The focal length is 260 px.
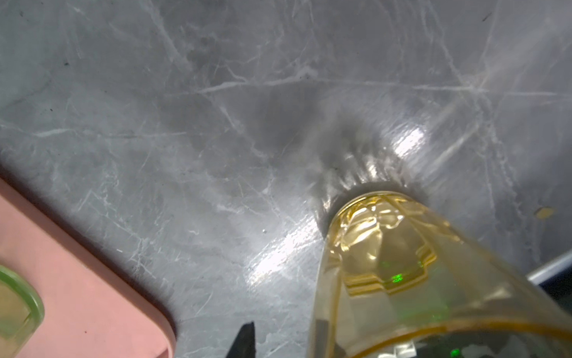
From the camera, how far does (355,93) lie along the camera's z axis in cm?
12.5

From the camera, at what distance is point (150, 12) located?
0.120 m

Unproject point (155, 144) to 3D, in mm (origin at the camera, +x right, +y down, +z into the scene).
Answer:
(-71, -17, 140)

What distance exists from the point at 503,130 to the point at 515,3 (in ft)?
0.158

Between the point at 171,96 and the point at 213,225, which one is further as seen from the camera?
the point at 213,225

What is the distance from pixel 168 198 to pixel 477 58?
16.5 cm

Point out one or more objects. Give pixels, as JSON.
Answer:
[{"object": "yellow glass", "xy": [397, 285]}]

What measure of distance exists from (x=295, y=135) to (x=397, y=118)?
1.92 inches

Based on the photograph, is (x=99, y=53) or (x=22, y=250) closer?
(x=99, y=53)

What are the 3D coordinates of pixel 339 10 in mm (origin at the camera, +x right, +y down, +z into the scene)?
(23, -67, 115)

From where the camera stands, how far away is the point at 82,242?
165 millimetres

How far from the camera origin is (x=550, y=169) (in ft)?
0.423

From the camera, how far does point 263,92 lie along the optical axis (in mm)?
128

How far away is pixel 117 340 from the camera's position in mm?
191

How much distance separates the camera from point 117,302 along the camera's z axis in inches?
6.97

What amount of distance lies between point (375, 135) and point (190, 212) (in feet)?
0.360

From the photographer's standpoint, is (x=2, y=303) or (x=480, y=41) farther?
(x=2, y=303)

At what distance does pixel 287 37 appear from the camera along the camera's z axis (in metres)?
0.120
